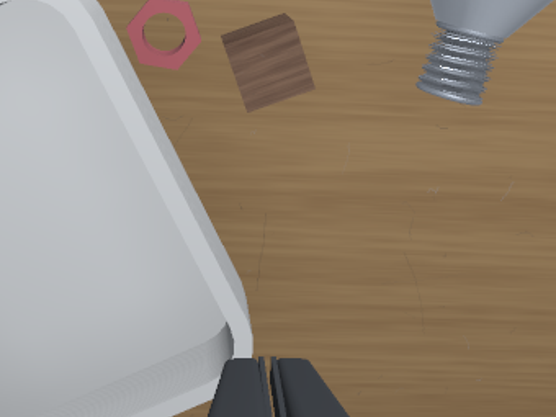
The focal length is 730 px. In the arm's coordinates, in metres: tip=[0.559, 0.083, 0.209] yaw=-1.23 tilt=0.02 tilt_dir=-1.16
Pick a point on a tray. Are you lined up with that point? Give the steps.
Tray: at (4, 228)
Where the gripper would land: (216, 95)
Gap right in the picture ~ -0.091 m
Gap up in the picture ~ -0.057 m
Picture right, in the arm's axes = (cos(yaw), sin(yaw)) = (cos(-1.23), sin(-1.23)) = (0.334, -0.942)
Picture up, in the arm's axes = (-sin(yaw), cos(yaw)) = (0.942, 0.334)
Move = gap right * picture right + gap up * picture up = -0.091 * (0.334, -0.942) + (-0.057) * (0.942, 0.334) = (-0.084, 0.067) m
Target = tip + move = (0.559, 0.083) + (-0.084, 0.067) = (0.475, 0.150) m
Length of the move = sqrt((-0.084)**2 + 0.067**2) = 0.107 m
Lined up (within 0.02 m)? 0.107 >= 0.02, so no
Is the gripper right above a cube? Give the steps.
Cube: at (269, 62)
Where the gripper would land: (216, 95)
Gap right in the picture ~ 0.018 m
Gap up in the picture ~ 0.019 m
Picture right, in the arm's axes = (cos(yaw), sin(yaw)) = (cos(-1.23), sin(-1.23)) = (0.334, -0.942)
Picture up, in the arm's axes = (-sin(yaw), cos(yaw)) = (0.942, 0.334)
Move = gap right * picture right + gap up * picture up = 0.018 * (0.334, -0.942) + 0.019 * (0.942, 0.334) = (0.024, -0.011) m
Target = tip + move = (0.559, 0.083) + (0.024, -0.011) = (0.583, 0.072) m
Length of the move = sqrt(0.024**2 + (-0.011)**2) = 0.026 m
Lined up (within 0.02 m)? 0.026 >= 0.02, so no
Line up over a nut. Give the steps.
Nut: at (152, 53)
Where the gripper would land: (216, 95)
Gap right in the picture ~ -0.026 m
Gap up in the picture ~ 0.021 m
Picture right, in the arm's axes = (cos(yaw), sin(yaw)) = (cos(-1.23), sin(-1.23)) = (0.334, -0.942)
Picture up, in the arm's axes = (-sin(yaw), cos(yaw)) = (0.942, 0.334)
Move = gap right * picture right + gap up * picture up = -0.026 * (0.334, -0.942) + 0.021 * (0.942, 0.334) = (0.011, 0.032) m
Target = tip + move = (0.559, 0.083) + (0.011, 0.032) = (0.570, 0.115) m
Length of the move = sqrt(0.011**2 + 0.032**2) = 0.034 m
Lined up before the move (within 0.02 m)? 0.034 >= 0.02, so no
